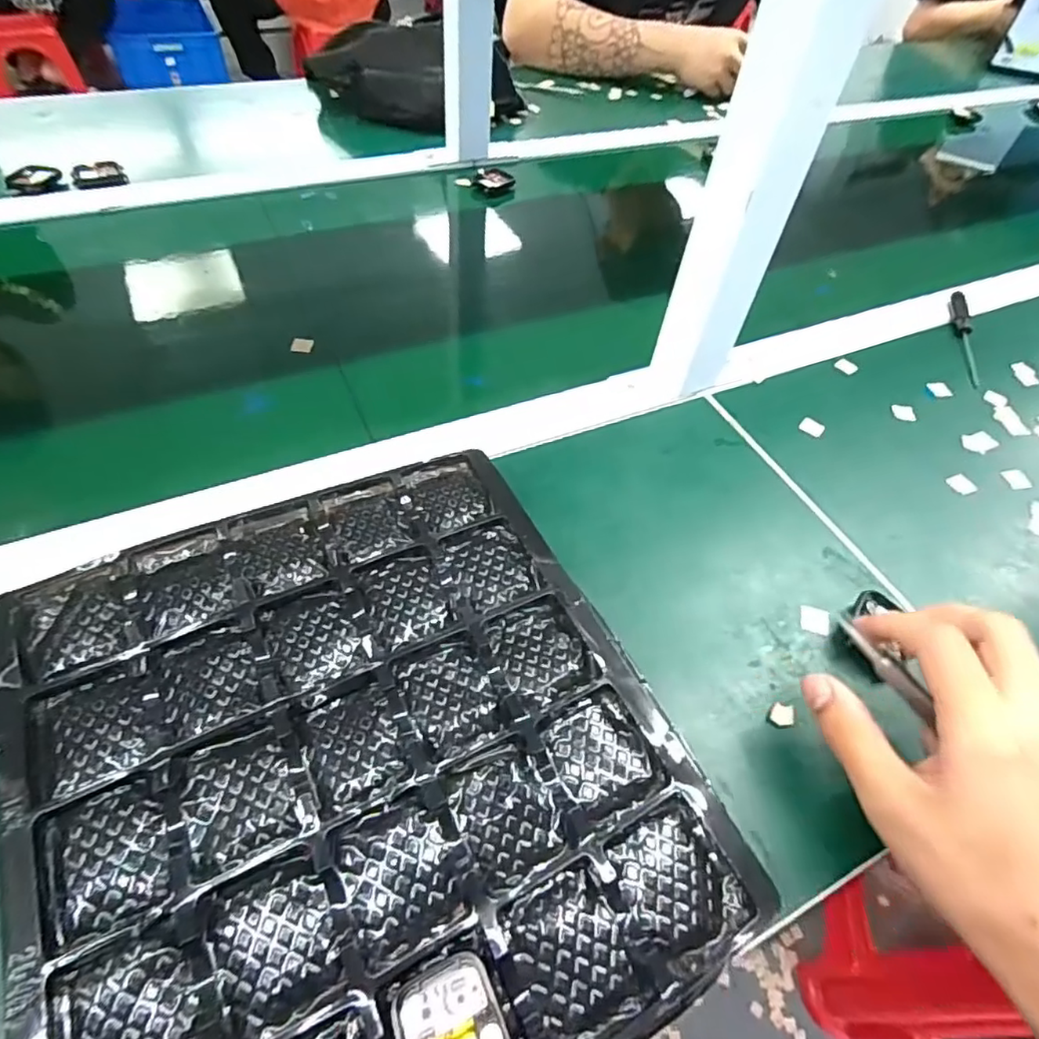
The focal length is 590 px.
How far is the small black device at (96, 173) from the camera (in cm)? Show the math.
Opposite edges: (72, 183), (128, 176)
Actual size across the line of sight ≈ 5.8 cm
Size in pixels = √((128 - 72)² + (183 - 176)²) = 56 px
Distance = focal length × actual size / size in pixels = 590 × 5.8 / 56 = 61.1 cm
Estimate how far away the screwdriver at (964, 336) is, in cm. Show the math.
Opposite edges: (960, 291), (972, 386)
Actual size across the line of sight ≈ 8.8 cm
Size in pixels = √((972 - 960)² + (386 - 291)²) = 96 px
Distance = focal length × actual size / size in pixels = 590 × 8.8 / 96 = 54.1 cm
